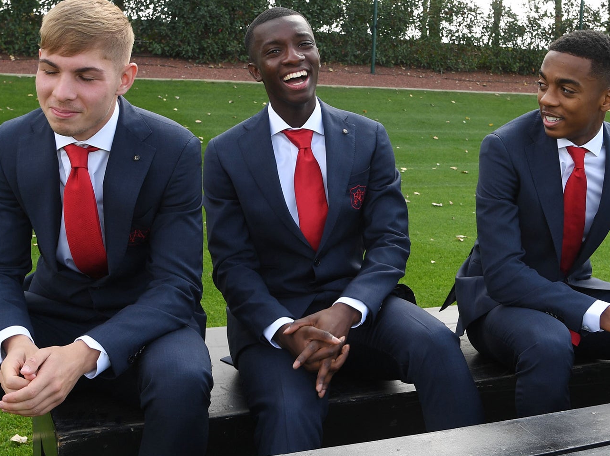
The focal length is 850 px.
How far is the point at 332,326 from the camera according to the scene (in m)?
2.93

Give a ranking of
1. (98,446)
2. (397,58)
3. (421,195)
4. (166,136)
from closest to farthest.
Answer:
(98,446) → (166,136) → (421,195) → (397,58)

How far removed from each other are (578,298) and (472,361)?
1.54 ft

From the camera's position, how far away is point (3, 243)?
2.96 m

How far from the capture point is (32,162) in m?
2.91

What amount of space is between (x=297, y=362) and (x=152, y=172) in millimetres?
835

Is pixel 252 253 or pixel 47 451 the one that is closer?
pixel 47 451

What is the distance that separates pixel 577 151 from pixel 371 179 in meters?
0.83

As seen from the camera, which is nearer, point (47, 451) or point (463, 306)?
point (47, 451)

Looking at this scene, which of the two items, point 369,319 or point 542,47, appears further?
point 542,47

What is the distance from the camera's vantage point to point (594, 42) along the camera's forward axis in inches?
133

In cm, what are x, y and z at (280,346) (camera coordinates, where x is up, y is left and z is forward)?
(-41, 8, 295)

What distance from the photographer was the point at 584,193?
3.36 m

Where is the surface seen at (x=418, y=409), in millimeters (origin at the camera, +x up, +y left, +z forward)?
(-648, -408, 3024)

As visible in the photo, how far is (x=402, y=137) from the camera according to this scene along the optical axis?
44.9 feet

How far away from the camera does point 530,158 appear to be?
3.36m

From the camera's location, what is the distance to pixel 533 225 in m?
3.39

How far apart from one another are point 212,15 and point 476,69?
7.01m

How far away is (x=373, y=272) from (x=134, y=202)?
915mm

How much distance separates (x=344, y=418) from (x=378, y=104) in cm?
1378

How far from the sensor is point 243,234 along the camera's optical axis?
3270 millimetres

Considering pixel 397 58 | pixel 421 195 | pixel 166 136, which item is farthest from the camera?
pixel 397 58

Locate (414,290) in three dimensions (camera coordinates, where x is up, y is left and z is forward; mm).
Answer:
(-439, -775, 5974)
